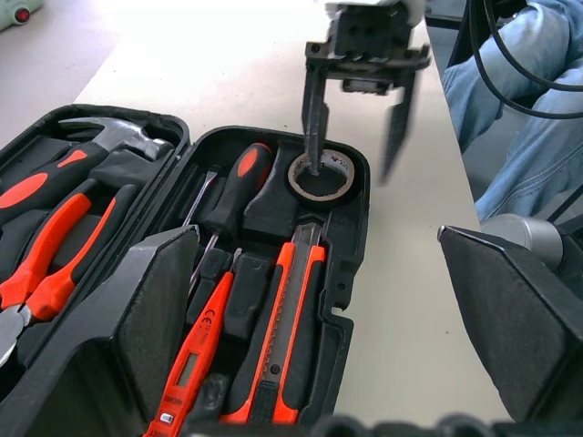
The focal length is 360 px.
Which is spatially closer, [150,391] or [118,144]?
[150,391]

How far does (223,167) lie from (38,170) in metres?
0.139

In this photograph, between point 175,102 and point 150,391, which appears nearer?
point 150,391

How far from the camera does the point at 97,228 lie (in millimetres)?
232

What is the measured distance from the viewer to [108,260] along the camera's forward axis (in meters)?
0.217

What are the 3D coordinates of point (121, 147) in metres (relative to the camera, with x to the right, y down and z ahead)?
(-0.142, -0.060, 0.298)

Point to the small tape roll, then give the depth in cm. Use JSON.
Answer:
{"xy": [319, 177], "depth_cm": 27.3}

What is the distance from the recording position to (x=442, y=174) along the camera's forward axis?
297 mm

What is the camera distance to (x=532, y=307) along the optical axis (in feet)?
0.210

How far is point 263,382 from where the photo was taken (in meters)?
0.182

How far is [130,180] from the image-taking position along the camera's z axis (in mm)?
265

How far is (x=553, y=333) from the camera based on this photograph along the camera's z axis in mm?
59

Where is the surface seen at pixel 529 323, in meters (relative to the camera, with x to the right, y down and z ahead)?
(0.043, 0.019, 0.065)

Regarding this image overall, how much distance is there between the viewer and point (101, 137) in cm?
30.2

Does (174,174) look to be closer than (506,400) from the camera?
No

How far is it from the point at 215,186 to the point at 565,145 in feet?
2.875

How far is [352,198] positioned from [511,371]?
0.187 metres

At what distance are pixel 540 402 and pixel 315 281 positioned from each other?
156mm
